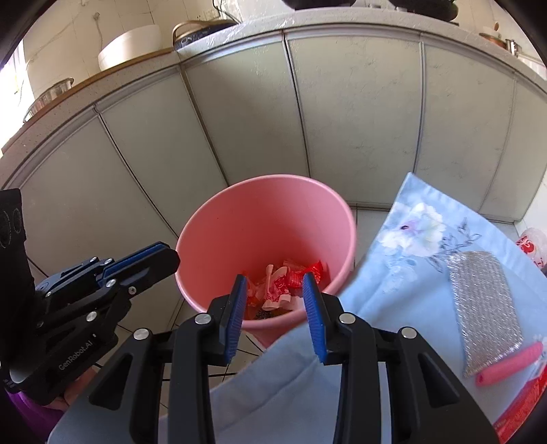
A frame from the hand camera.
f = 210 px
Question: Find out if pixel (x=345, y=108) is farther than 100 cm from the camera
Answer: no

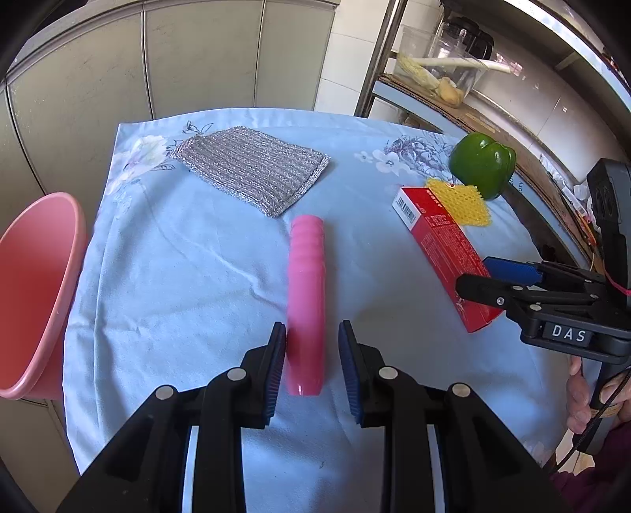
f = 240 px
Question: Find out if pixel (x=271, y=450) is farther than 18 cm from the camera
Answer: no

